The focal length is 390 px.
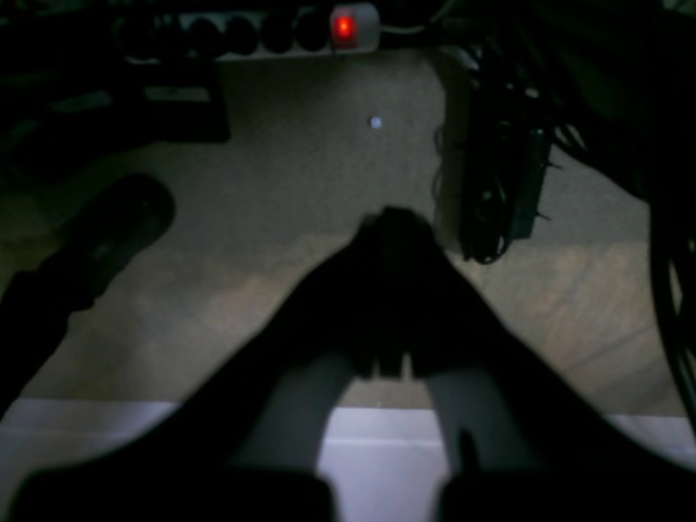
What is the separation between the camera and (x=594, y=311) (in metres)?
0.781

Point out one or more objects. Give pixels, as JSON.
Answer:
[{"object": "red light", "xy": [344, 27]}]

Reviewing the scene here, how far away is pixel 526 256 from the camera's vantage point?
2.321ft

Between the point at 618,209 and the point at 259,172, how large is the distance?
605 millimetres

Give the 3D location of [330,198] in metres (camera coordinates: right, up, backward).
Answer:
(-0.028, 0.105, -0.663)

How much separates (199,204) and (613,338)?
0.898m

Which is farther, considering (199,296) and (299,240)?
(199,296)

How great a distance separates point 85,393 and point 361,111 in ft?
3.381

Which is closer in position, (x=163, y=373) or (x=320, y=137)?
(x=320, y=137)

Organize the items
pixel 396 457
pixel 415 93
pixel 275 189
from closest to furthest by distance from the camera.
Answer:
pixel 415 93 → pixel 275 189 → pixel 396 457

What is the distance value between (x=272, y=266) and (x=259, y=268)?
0.089 ft

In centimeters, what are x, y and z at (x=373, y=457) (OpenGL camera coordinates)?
(6.2, -47.8, -94.7)

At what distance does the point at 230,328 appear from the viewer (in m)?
0.876

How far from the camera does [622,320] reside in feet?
2.595

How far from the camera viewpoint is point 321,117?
58.2 cm

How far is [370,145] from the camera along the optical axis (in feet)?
1.967

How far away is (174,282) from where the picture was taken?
31.84 inches

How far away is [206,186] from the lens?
26.48 inches
